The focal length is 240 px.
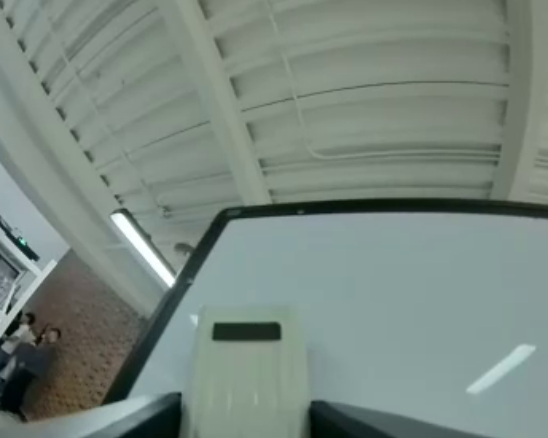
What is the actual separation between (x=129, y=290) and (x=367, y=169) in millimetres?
2908

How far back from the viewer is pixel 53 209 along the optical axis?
6.281 ft

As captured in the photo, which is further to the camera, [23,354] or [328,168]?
[23,354]

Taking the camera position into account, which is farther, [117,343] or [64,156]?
[117,343]

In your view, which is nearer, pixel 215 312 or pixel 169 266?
pixel 215 312

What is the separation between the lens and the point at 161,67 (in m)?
1.334

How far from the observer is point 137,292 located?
2.721 m

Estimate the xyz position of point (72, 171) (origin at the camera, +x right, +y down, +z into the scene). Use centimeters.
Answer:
(-185.9, -54.6, 184.8)

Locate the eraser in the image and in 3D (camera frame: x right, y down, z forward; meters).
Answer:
[242, 421], at (-0.010, 0.078, 0.072)

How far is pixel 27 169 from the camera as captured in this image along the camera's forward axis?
1693mm

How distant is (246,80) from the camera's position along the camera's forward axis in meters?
1.329

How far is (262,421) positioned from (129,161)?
224.8 cm

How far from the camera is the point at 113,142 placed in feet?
5.812

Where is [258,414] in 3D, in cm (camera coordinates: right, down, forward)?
(-0.4, 7.5, 7.4)

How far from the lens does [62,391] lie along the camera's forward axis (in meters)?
2.114

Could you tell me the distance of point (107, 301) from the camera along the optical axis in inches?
136.26

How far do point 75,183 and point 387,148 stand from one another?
2591 millimetres

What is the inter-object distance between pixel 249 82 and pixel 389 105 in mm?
758
